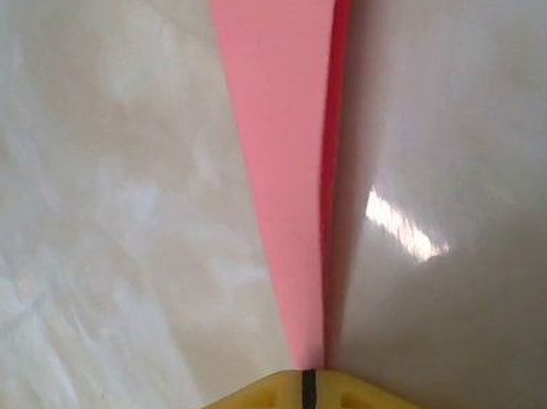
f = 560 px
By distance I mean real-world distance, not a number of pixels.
The distance separating point (214, 63) and point (416, 125) is roughly 40 millimetres.
Between point (214, 63) and point (416, 125), the one more in the foreground is point (416, 125).
Between point (221, 380) and point (499, 215), the one more in the foreground is point (499, 215).
From the viewpoint of this photo, point (180, 176) is 108 millimetres away.
Of point (97, 72) and point (492, 321), the shallower in depth is point (492, 321).
From point (180, 176) to point (221, 380) it is 42 millimetres.
